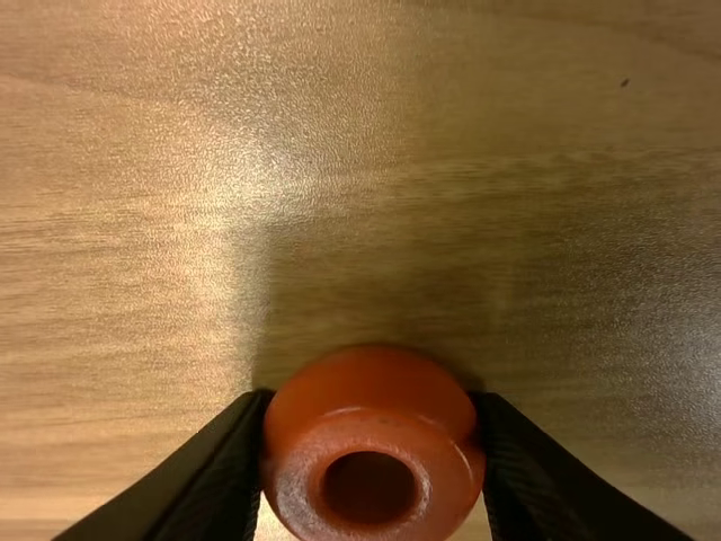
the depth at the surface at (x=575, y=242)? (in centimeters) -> About 8.0 centimeters.
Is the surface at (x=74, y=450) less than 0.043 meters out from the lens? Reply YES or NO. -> NO.
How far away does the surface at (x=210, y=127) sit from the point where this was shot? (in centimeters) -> About 7.5 centimeters.
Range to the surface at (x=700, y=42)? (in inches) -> About 2.7 inches.
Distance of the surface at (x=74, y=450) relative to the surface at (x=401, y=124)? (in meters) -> About 0.104 meters.
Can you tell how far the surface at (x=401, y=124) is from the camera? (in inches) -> About 2.9 inches.
